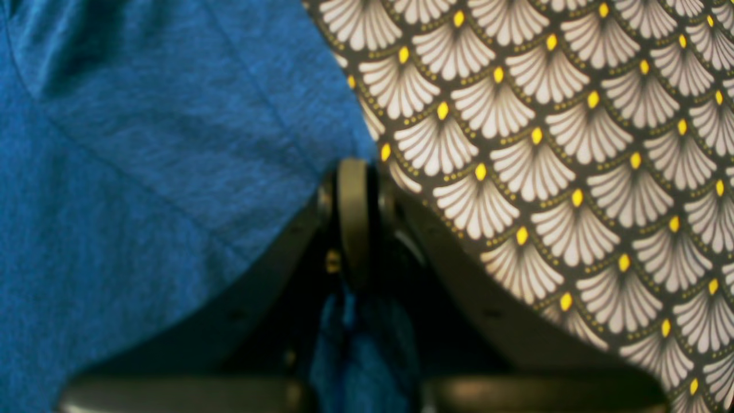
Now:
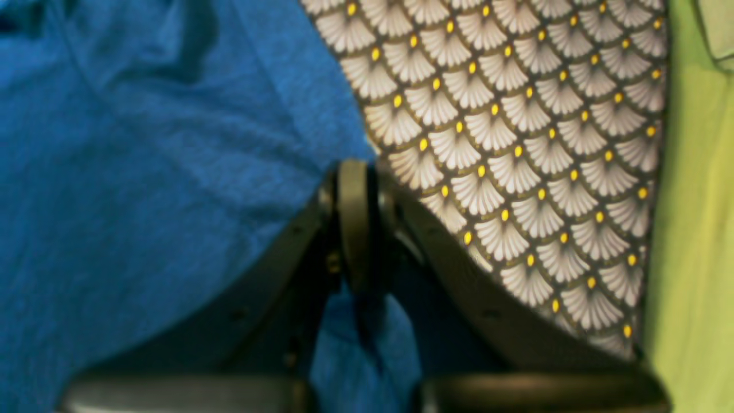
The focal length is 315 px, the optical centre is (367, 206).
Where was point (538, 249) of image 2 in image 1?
[629, 242]
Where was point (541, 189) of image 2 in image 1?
[630, 154]
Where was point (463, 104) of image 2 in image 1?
[502, 43]
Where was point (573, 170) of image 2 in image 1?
[680, 120]
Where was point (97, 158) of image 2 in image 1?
[39, 170]
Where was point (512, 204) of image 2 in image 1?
[586, 180]
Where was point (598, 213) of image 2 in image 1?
[724, 182]
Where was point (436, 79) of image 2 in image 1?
[459, 12]
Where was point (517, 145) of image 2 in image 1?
[588, 94]
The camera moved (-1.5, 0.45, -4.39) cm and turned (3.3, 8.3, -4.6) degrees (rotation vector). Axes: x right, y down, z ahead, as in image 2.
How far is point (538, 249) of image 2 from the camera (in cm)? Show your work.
Match in image 1: (629, 242)
Lens distortion: small
Corrected for the turn = (629, 242) rotated by (-3.3, -8.3, 4.6) degrees = (558, 273)
Parallax in y = 273 - 249 = 24 px
Pixels from centre = 273 - 206 = 67 px
Depth = (focal length · move down - pixels from centre · move ahead) / parallax = (315 · 0.45 - 67 · (-4.39)) / 24 = (141.75 - (-294.13)) / 24 = 435.88 / 24 = 18.2 cm
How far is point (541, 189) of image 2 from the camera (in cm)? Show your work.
Match in image 1: (630, 154)
Lens distortion: small
Corrected for the turn = (630, 154) rotated by (-3.3, -8.3, 4.6) degrees = (562, 194)
Parallax in x = 562 - 541 = 21 px
Pixels from centre = 562 - 367 = 195 px
Depth = (focal length · move right - pixels from centre · move ahead) / parallax = (315 · (-1.5) - 195 · (-4.39)) / 21 = (-472.5 - (-856.05)) / 21 = 383.55 / 21 = 18.3 cm
